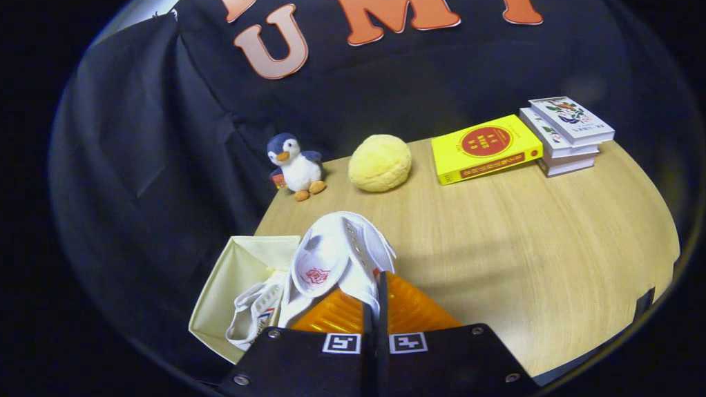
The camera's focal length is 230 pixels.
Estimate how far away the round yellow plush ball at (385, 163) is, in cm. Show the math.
Physical span ≈ 15.7 cm
Edge pixels: (348, 163), (412, 163)
Apparent span = 412 − 348 = 64 px
Distance = focal length × physical span ÷ apparent span = 230 × 15.7 ÷ 64 = 56.4 cm
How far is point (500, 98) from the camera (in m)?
0.596
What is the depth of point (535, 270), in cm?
28.0
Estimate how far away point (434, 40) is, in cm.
52.5
